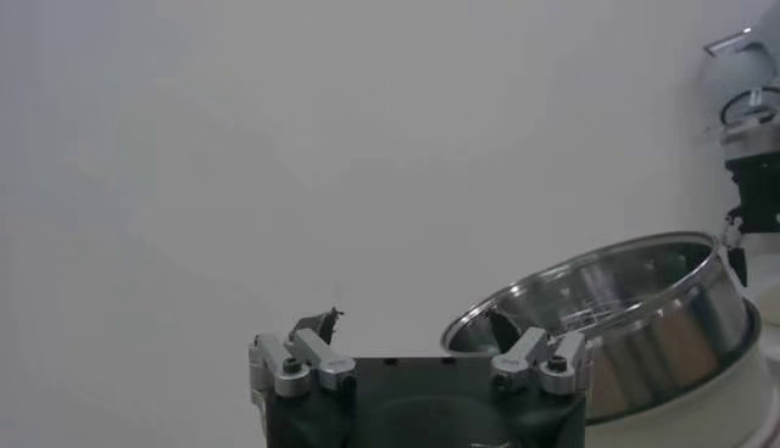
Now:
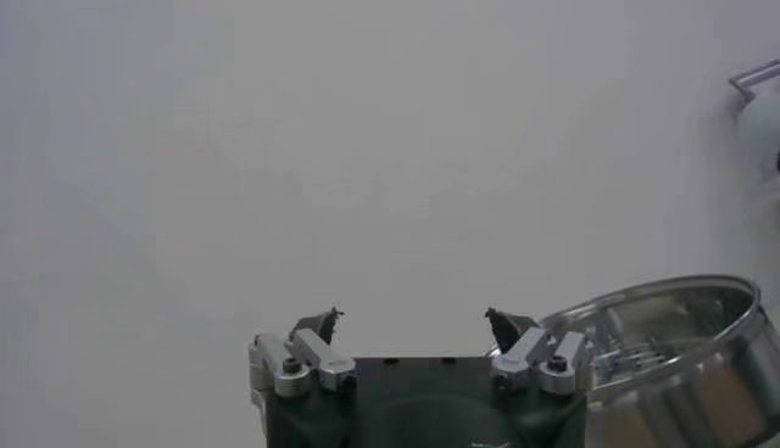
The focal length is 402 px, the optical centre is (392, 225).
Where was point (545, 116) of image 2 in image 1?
[524, 82]
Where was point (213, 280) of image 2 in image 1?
[193, 250]
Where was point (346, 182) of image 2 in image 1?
[325, 149]
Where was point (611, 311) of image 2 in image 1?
[584, 271]
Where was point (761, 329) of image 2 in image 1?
[718, 277]
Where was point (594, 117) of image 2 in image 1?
[572, 84]
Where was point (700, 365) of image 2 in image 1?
[660, 311]
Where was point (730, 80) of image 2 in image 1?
[705, 48]
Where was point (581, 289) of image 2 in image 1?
[558, 253]
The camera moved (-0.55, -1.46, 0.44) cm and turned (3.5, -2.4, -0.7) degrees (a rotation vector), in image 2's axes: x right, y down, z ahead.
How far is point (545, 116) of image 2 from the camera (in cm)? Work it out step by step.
Match in image 1: (524, 82)
Lens distortion: small
Corrected for the turn = (524, 82) rotated by (-3.5, 2.4, 0.7) degrees = (542, 109)
Parallax in y = 109 - 116 = -7 px, too small to triangulate
Depth ≈ 83.4 cm
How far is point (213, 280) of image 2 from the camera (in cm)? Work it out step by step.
Match in image 1: (193, 250)
Lens distortion: small
Corrected for the turn = (193, 250) rotated by (-3.5, 2.4, 0.7) degrees = (212, 272)
Parallax in y = 272 - 280 = -8 px, too small to triangulate
Depth ≈ 70.1 cm
